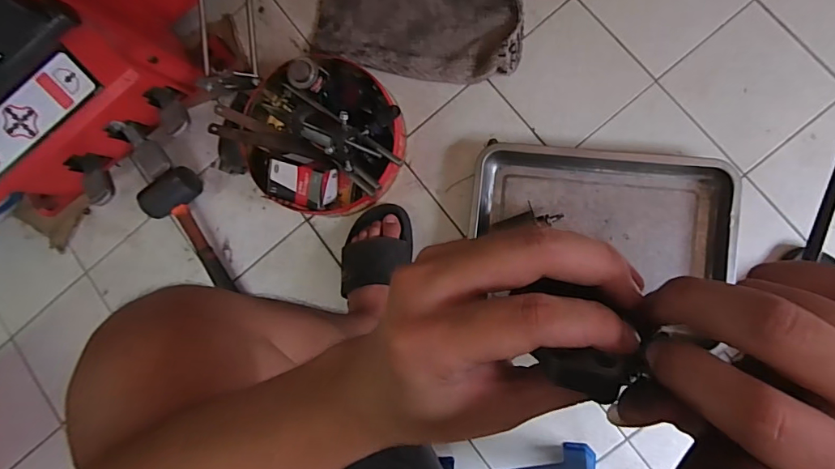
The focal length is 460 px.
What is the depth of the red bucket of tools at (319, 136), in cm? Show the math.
Edge pixels: (268, 75), (376, 203)
Actual size ≈ 27.3 cm
Size in the image = sqrt((376 - 268)^2 + (203 - 75)^2) = 167 px
Depth = focal length * actual size / size in the image = 460 * 27.3 / 167 = 75.2 cm
